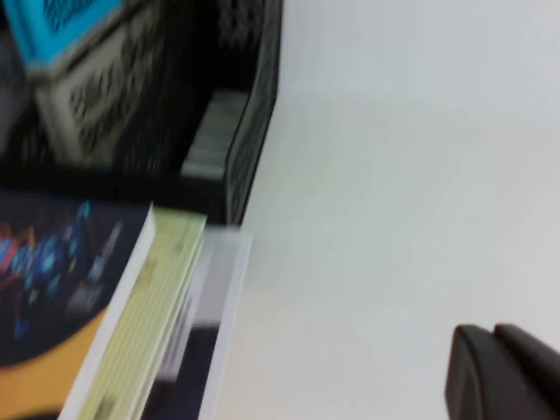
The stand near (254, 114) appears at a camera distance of 19 in.
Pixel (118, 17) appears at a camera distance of 18 in.
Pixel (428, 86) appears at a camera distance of 24 in.
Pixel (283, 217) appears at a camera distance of 19 in.
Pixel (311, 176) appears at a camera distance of 21 in.
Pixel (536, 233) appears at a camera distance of 19 in.
